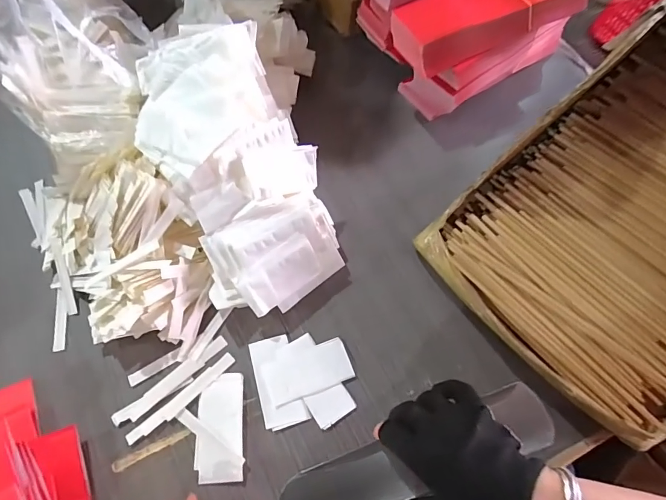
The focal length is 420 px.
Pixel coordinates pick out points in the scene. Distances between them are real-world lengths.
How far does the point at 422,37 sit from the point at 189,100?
1.021ft

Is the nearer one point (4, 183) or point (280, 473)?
point (280, 473)

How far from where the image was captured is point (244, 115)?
447 mm

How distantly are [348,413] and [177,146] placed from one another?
1.114ft

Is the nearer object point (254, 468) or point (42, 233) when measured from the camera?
point (254, 468)

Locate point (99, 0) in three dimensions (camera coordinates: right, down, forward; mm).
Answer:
(-312, -331, 539)

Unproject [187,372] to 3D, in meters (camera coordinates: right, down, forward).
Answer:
(-0.162, 0.137, 0.445)

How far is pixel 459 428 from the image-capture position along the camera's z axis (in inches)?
13.13

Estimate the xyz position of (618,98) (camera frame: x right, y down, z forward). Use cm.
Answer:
(33.5, -17.7, 53.1)

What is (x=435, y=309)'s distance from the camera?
0.503 meters

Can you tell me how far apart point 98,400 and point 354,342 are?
287 millimetres

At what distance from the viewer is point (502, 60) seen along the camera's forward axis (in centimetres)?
63.0

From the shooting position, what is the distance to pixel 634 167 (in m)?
0.513

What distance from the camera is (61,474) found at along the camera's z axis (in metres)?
0.378

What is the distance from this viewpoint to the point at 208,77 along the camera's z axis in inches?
17.89

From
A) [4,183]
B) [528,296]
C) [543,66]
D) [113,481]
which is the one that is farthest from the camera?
[543,66]

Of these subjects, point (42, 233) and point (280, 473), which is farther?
point (42, 233)

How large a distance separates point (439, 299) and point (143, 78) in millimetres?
437

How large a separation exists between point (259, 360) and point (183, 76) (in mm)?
327

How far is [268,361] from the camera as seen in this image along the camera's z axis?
0.457m

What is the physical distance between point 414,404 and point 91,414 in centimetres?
33.1

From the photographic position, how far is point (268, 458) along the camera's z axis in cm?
41.6

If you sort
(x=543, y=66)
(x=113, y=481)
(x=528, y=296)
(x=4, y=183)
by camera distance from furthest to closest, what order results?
(x=543, y=66)
(x=4, y=183)
(x=528, y=296)
(x=113, y=481)
